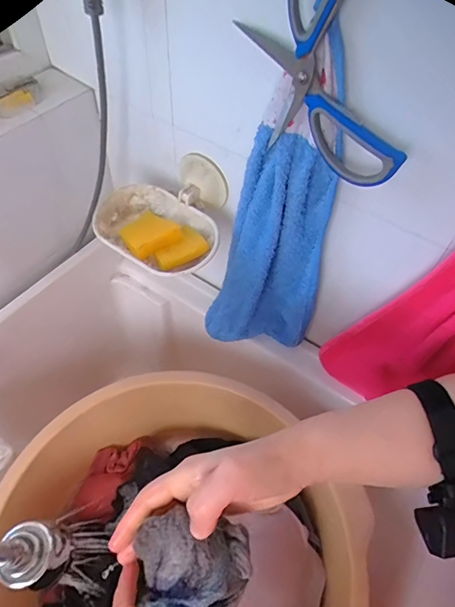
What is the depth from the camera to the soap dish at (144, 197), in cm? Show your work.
Edges: (99, 205), (224, 205)
Physical size across the line of sight ≈ 13.5 cm
Size in the image = 224 - 99 = 125 px
Focal length ≈ 420 px
Distance from the camera = focal length × physical size / size in the image = 420 × 13.5 / 125 = 45.4 cm
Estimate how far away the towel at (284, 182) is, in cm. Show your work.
Edges: (337, 18), (250, 337)
Physical size across the line of sight ≈ 33.8 cm
Size in the image = √((337 - 250)² + (337 - 18)²) = 331 px
Distance from the camera = focal length × physical size / size in the image = 420 × 33.8 / 331 = 42.9 cm
